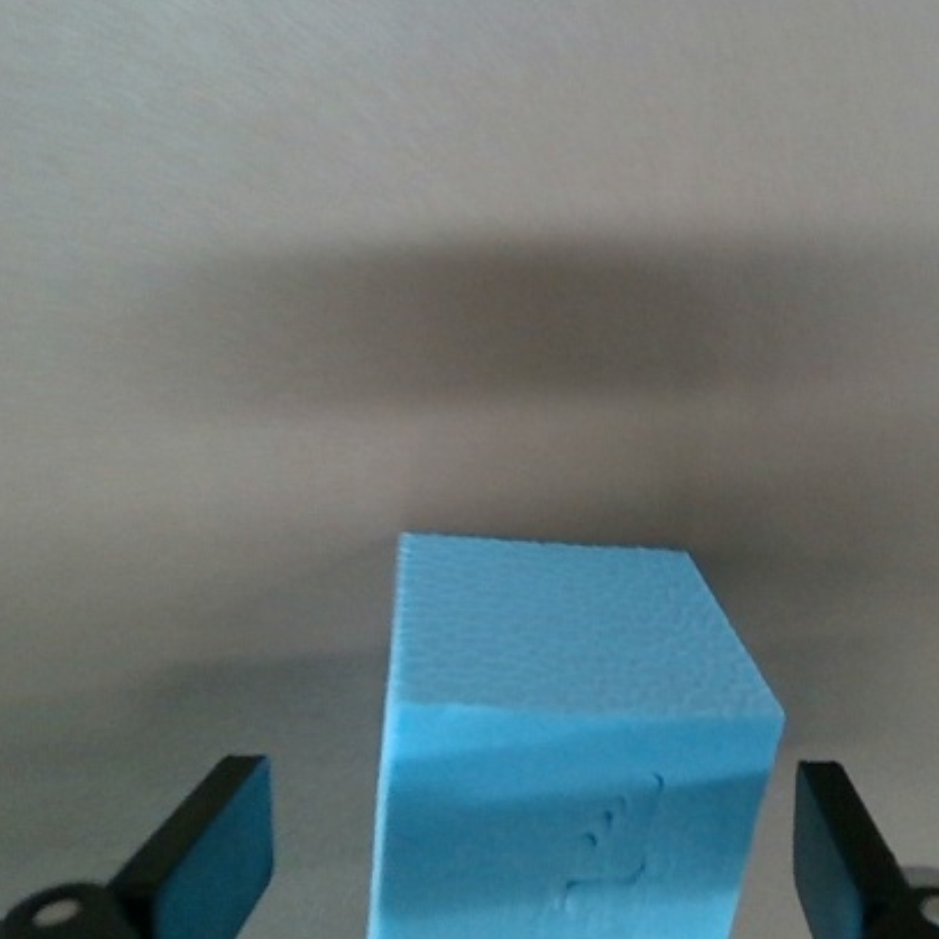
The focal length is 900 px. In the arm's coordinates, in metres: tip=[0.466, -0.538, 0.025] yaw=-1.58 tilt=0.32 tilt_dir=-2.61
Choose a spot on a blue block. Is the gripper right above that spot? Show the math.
Blue block: at (572, 766)
Going straight down, the gripper lands at: (536, 779)
Offset right in the image: about 0.003 m
Offset up in the image: about 0.027 m
Image right, in the arm's axes = (cos(yaw), sin(yaw)) = (cos(-1.58), sin(-1.58)) = (-0.009, -1.000)
Image up, in the arm's axes = (-sin(yaw), cos(yaw)) = (1.000, -0.009)
Move = offset right * image right + offset up * image up = 0.003 * (-0.009, -1.000) + 0.027 * (1.000, -0.009) = (0.027, -0.003) m
Target = tip + move = (0.466, -0.538) + (0.027, -0.003) = (0.493, -0.541) m
Distance to move = sqrt(0.027^2 + (-0.003)^2) = 0.027 m
Lined up (within 0.02 m)? 0.027 >= 0.02, so no
